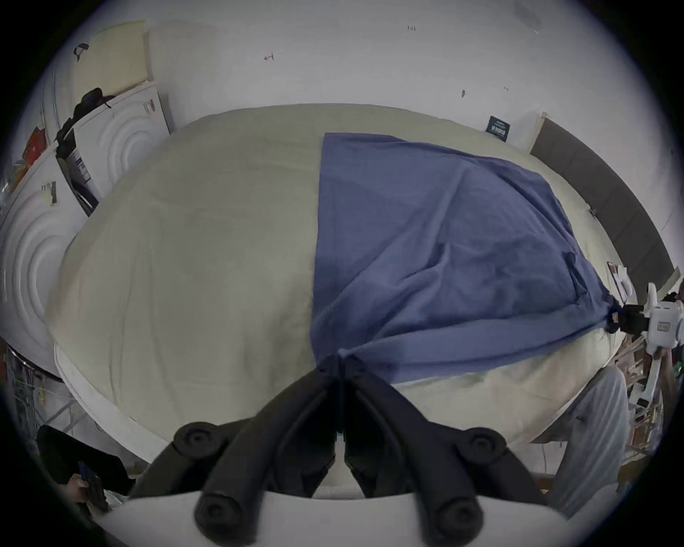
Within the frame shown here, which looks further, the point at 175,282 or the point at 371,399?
the point at 175,282

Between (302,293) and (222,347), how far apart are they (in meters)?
0.09

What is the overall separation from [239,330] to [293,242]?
10.7 cm

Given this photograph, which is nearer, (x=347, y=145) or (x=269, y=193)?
(x=269, y=193)

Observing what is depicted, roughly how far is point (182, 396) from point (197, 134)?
2.659 ft

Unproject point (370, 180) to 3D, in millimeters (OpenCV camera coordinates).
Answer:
(41, -141, 281)

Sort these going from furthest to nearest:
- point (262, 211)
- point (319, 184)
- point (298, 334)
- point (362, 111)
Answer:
1. point (362, 111)
2. point (319, 184)
3. point (262, 211)
4. point (298, 334)

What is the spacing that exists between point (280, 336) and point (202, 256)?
0.14m

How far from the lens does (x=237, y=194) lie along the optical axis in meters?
0.26

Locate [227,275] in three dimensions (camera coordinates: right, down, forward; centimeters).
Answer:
(-12.0, 0.1, 18.9)

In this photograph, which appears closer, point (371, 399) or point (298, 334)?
point (371, 399)

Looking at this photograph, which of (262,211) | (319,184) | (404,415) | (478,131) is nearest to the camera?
(404,415)

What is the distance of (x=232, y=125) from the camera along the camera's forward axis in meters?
0.50

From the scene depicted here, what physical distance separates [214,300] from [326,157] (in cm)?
28.5

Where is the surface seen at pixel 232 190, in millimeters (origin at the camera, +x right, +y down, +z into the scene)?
(-167, -128, 261)

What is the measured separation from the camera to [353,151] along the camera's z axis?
1.069 feet

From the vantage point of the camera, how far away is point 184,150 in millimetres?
397

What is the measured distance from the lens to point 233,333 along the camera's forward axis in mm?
162

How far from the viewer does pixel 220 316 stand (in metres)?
0.17

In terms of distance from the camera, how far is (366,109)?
0.65 meters

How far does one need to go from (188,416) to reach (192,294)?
12.5 centimetres

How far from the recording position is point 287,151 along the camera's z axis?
13.24 inches

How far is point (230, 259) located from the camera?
0.648 ft
